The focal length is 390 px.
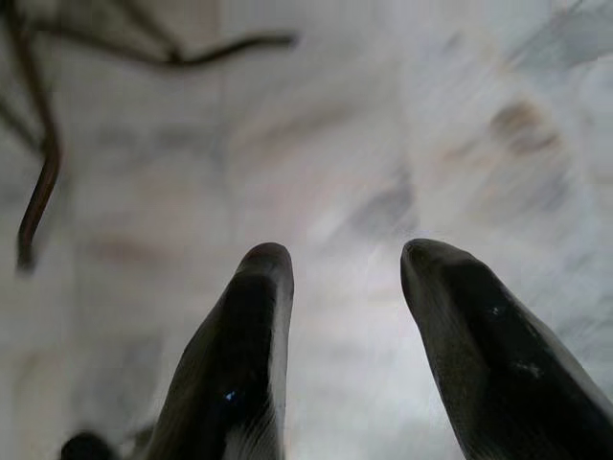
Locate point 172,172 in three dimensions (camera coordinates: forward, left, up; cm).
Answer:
(71.7, 24.9, 9.7)

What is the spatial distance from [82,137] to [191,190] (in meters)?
0.23

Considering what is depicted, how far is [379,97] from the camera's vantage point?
0.73m

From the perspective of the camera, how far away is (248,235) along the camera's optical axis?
2.180 ft

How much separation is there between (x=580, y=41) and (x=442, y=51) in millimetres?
271

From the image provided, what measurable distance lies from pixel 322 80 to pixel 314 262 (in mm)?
355

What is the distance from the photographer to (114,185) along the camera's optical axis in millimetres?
711

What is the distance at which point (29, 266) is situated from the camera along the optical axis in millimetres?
660

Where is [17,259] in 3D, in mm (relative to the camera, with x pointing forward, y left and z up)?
(656, 493, -59)

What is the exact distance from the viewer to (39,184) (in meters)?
0.69

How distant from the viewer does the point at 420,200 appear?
2.173 feet

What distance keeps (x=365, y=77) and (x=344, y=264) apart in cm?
36.8

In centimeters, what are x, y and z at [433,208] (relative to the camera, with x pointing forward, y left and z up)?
(66.2, -21.6, 2.8)

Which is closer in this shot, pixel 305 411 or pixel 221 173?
pixel 305 411

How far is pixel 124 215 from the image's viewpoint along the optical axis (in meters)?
0.70

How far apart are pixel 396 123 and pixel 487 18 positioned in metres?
0.29

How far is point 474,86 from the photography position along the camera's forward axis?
727 millimetres

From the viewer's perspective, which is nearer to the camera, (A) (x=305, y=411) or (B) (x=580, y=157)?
(A) (x=305, y=411)

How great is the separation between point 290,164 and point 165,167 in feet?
0.77

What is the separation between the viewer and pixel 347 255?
64.4 centimetres
